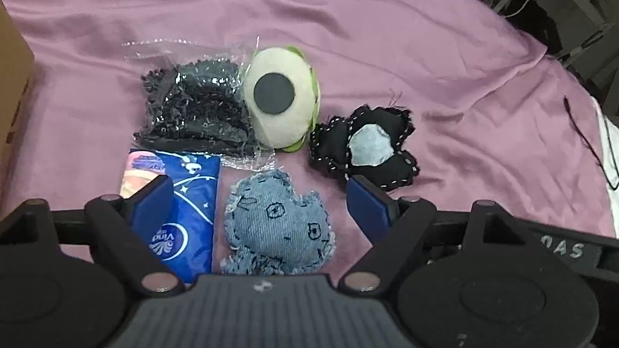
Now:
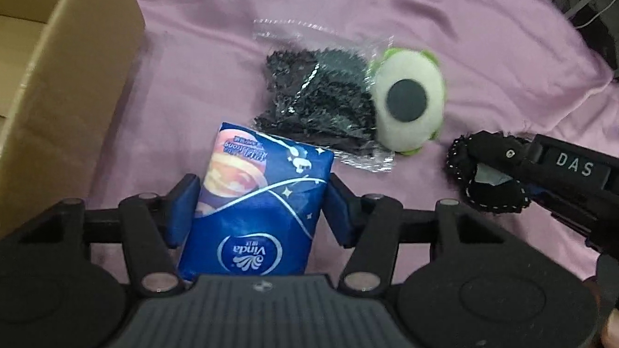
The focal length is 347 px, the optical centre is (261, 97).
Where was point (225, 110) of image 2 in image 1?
[110, 128]
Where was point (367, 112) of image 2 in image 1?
[240, 113]
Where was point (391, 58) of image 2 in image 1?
[256, 57]
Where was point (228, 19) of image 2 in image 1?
[113, 47]
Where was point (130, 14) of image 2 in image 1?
[19, 47]
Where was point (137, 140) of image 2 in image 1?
[35, 161]
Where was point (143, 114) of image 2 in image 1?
[40, 137]
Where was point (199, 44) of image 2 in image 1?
[88, 71]
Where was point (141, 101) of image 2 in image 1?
[39, 126]
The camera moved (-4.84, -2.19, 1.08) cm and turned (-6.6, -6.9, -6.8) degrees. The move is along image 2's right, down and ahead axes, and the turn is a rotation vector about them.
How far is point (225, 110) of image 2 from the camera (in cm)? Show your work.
Match in image 1: (110, 128)
Lens distortion: too large to triangulate
Depth ≈ 19.5 cm
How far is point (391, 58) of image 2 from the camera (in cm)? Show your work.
Match in image 1: (256, 57)
Lens distortion: too large to triangulate
Depth ≈ 19.0 cm
